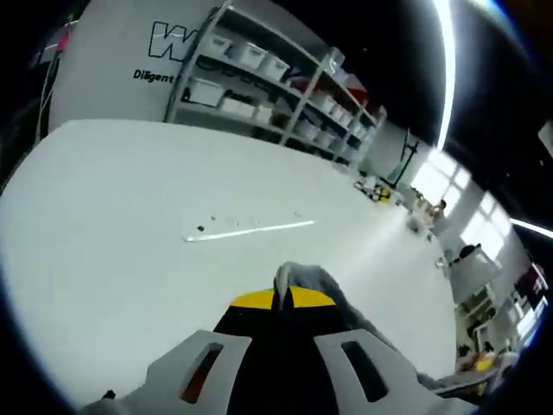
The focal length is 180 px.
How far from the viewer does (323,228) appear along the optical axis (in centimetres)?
41.7

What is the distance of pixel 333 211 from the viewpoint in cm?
53.2

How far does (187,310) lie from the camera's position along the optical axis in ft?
0.477

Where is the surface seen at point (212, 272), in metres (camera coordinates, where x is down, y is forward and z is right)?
(0.079, 0.200, -0.081)

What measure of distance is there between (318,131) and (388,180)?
1614mm

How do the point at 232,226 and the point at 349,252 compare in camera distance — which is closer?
the point at 232,226

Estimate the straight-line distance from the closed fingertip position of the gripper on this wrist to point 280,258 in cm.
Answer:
15.4

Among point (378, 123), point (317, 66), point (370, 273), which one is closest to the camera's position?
point (370, 273)

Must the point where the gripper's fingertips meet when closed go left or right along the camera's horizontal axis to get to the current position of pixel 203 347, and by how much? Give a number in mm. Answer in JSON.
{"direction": "left", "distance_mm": 29}

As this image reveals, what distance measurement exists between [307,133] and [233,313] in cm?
302.0

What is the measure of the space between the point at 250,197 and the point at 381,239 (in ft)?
1.447

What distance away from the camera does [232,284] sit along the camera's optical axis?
200mm

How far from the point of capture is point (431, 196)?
13.382 ft

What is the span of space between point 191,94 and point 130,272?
2.023 m

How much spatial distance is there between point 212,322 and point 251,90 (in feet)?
9.125

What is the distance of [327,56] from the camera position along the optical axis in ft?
5.937

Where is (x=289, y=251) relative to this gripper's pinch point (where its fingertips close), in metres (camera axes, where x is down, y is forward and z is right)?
(0.023, 0.174, 0.018)

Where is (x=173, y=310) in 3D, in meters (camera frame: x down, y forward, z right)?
(0.103, 0.137, -0.105)

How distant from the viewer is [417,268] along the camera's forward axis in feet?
1.562

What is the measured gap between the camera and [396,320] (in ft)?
0.790

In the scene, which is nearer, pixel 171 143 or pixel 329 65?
pixel 171 143

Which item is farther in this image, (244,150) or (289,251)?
(244,150)

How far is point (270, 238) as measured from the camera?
307 millimetres

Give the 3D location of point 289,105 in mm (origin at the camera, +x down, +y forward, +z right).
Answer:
(-1712, 2778, 176)

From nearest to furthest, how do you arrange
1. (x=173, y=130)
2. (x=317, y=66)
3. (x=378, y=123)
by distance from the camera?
(x=173, y=130), (x=317, y=66), (x=378, y=123)

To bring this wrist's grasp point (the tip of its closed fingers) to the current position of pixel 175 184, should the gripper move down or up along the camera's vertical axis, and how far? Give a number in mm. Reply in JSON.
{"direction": "up", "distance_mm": 93}

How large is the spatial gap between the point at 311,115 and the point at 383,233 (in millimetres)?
3322
